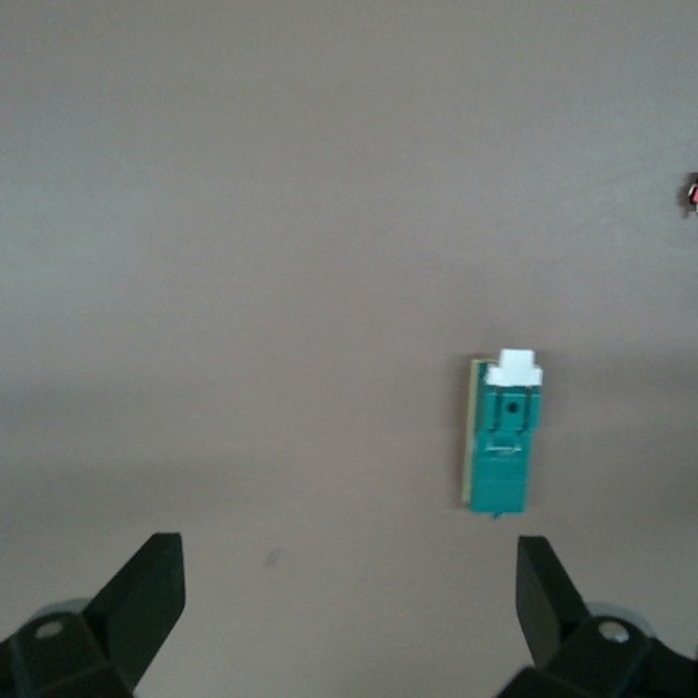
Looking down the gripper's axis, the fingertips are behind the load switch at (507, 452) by 267 mm.
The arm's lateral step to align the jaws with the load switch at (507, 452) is 103 mm right.
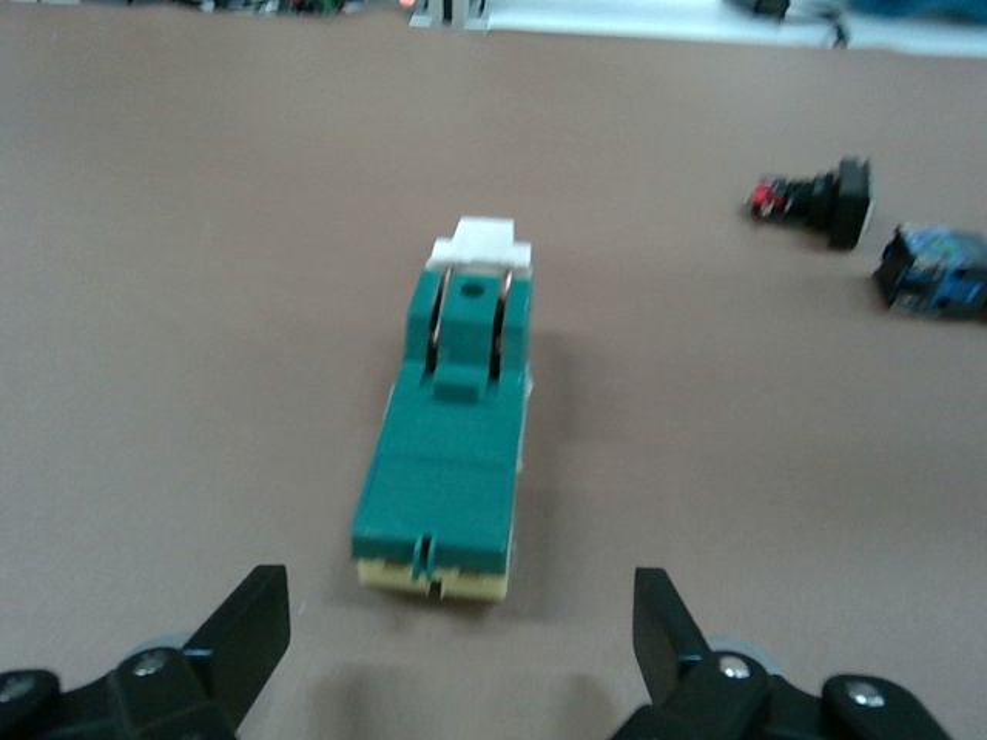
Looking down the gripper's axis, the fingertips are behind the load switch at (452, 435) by 23 mm.
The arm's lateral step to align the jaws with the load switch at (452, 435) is 4 mm left.
